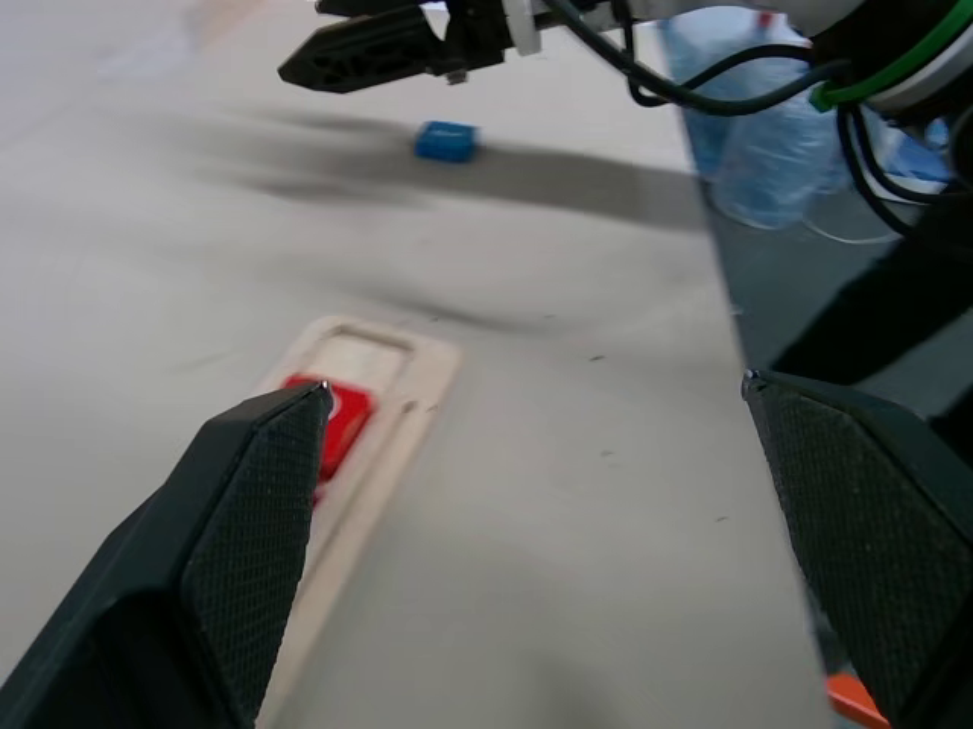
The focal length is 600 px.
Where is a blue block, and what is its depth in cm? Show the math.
Pixel: (444, 143)
Opposite edges: (416, 138), (478, 145)
Apparent size = √((478 - 416)² + (145 - 138)²) = 62 px
Actual size ≈ 3.4 cm
Distance from the camera = focal length · actual size / apparent size = 600 · 3.4 / 62 = 32.9 cm
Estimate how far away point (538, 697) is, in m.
0.140
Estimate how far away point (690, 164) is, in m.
0.354
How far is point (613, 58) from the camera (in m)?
0.243
